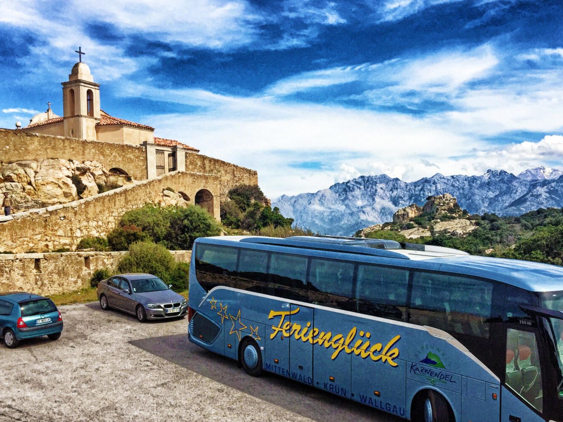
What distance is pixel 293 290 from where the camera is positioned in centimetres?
1021

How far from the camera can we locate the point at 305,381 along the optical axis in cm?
987

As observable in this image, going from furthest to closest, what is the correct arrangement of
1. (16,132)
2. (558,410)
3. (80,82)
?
1. (80,82)
2. (16,132)
3. (558,410)

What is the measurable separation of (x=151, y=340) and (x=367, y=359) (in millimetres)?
8242

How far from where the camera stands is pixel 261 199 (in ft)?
160

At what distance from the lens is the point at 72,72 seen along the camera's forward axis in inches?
1470

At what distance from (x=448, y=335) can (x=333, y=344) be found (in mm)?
2561

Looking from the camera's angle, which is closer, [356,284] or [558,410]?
[558,410]

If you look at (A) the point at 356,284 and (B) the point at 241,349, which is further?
(B) the point at 241,349

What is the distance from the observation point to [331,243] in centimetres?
1030

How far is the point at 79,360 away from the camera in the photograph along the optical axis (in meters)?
12.6

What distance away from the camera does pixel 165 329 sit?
52.6ft

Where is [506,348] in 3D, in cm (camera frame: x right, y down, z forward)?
(317, 194, 655)

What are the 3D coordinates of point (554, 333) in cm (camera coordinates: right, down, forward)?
(366, 164, 619)

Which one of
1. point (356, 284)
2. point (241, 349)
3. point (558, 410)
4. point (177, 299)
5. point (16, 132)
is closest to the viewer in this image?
point (558, 410)

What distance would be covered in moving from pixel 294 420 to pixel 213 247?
5.42 m

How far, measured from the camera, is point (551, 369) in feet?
20.1

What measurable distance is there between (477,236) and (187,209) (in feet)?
97.9

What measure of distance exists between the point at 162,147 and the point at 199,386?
29.0 meters

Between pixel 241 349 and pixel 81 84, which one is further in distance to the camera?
pixel 81 84

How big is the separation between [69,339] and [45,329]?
38.7 inches

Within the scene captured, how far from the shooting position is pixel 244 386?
1053 centimetres

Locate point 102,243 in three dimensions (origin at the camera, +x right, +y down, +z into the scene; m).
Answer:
(-9.86, 1.84, 27.58)
